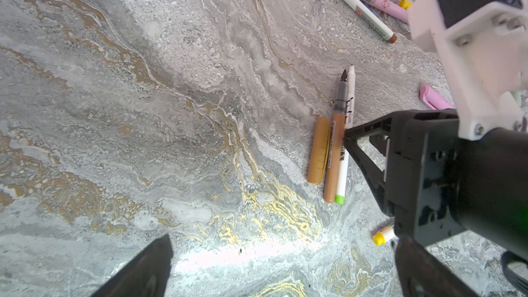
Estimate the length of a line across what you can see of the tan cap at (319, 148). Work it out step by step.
Real span ≈ 5.7 cm
Opposite edges: (313, 183), (325, 118)
Span in the image = sqrt((325 - 313)^2 + (183 - 118)^2) = 66 px
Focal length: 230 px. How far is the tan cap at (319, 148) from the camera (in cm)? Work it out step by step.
Depth = focal length * real span / span in the image = 230 * 5.7 / 66 = 19.9 cm
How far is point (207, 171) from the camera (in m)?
0.193
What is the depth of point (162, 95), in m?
0.185
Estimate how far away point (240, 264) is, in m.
0.197
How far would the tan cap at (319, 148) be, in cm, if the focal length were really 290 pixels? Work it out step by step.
Depth = focal length * real span / span in the image = 290 * 5.7 / 66 = 25.0 cm
